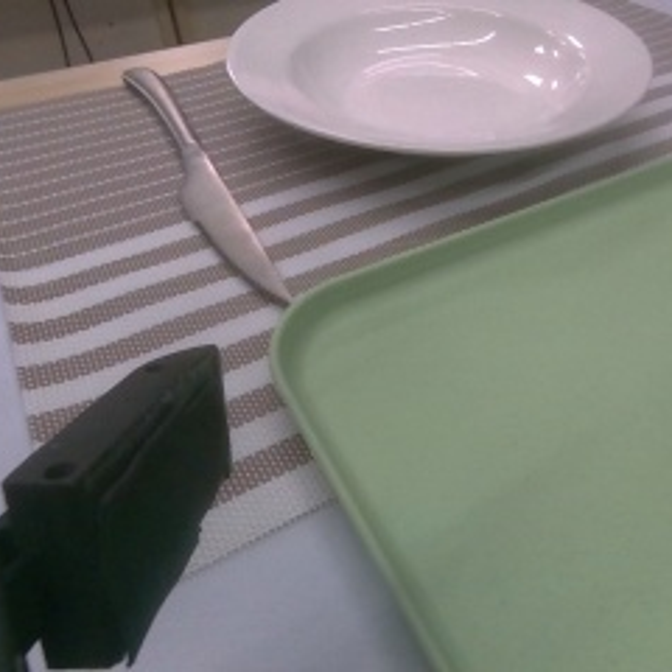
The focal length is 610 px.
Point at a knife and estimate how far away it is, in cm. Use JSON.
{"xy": [208, 203], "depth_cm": 26.4}
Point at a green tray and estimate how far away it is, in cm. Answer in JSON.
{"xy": [505, 371], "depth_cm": 20.1}
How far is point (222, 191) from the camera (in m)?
0.270
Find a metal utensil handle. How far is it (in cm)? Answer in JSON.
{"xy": [144, 77], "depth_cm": 34.1}
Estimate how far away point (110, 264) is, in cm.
23.9
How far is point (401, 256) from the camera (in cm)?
22.3
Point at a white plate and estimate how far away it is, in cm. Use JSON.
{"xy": [401, 77], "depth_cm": 34.4}
